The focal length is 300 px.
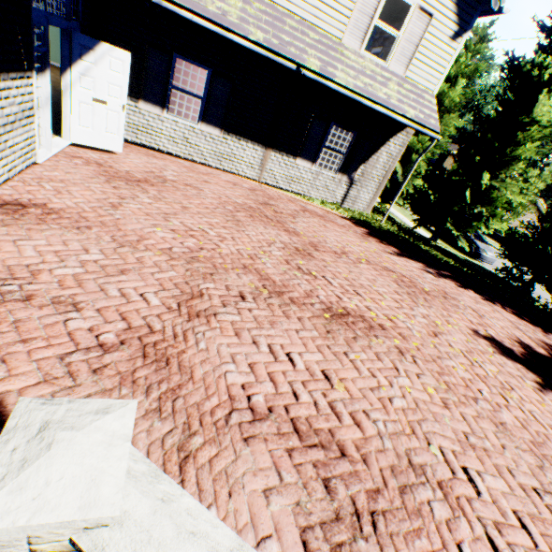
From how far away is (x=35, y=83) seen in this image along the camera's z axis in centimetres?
515

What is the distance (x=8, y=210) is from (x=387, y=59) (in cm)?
1057

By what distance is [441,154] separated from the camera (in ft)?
171

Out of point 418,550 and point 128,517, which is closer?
point 128,517

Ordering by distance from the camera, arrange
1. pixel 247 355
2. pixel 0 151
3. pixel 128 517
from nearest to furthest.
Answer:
pixel 128 517 < pixel 247 355 < pixel 0 151

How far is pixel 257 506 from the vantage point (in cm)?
208

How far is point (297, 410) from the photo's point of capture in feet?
9.49

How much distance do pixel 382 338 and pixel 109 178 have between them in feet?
20.8

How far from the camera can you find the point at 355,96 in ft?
27.6

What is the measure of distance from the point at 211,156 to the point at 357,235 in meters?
5.32

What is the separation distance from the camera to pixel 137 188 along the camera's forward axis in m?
6.53

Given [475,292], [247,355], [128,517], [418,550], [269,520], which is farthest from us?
[475,292]

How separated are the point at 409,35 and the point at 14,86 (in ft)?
33.1

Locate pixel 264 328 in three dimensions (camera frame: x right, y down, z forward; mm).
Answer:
(-150, 687, 3844)

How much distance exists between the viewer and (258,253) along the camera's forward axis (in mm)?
5766

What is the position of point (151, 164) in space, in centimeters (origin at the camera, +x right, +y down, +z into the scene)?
(-342, -305, 827)

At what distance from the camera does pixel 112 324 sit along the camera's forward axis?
10.4 ft

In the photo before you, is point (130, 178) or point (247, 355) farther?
point (130, 178)

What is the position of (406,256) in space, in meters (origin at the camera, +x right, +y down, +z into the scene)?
(3.77, -0.54, 8.67)

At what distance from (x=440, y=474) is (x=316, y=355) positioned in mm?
1648

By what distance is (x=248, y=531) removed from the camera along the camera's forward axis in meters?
1.94

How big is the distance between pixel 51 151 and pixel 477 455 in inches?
346

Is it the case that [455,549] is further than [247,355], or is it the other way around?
[247,355]
